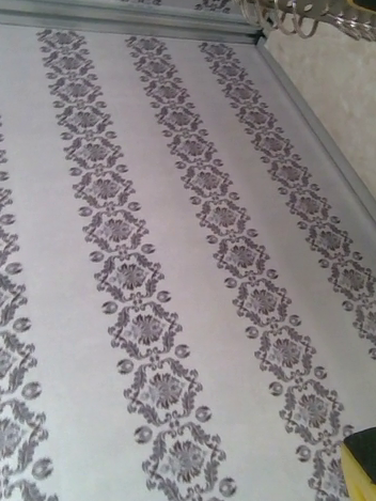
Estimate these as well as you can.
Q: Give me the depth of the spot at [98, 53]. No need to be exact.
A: 64 cm
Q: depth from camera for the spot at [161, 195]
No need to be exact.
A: 51 cm
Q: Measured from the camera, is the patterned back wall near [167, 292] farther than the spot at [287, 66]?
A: no
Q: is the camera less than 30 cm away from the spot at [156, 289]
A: no
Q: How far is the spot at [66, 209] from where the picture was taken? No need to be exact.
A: 47 cm
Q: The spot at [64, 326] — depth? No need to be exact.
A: 40 cm
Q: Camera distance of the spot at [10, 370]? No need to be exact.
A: 37 cm
